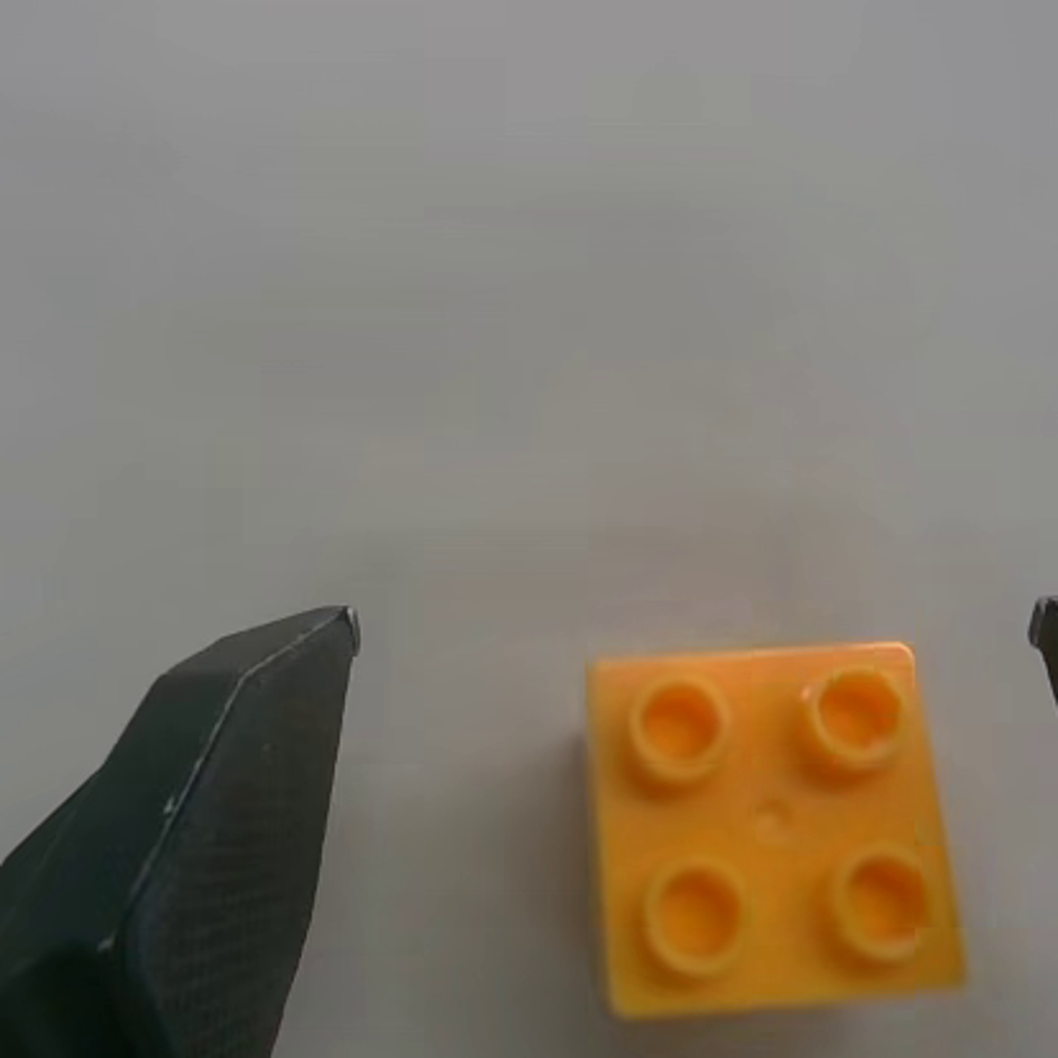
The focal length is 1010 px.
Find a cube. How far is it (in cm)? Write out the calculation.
Pixel: (778, 829)
Endpoints: (760, 650), (786, 1007)
Span in pixels = √((786 − 760)² + (1007 − 650)²) = 358 px
Actual span ≈ 3.1 cm
Distance from the camera = focal length × actual span / span in pixels = 1010 × 3.1 / 358 = 8.7 cm
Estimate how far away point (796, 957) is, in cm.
8.7
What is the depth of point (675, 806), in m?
0.091
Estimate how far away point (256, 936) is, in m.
0.071
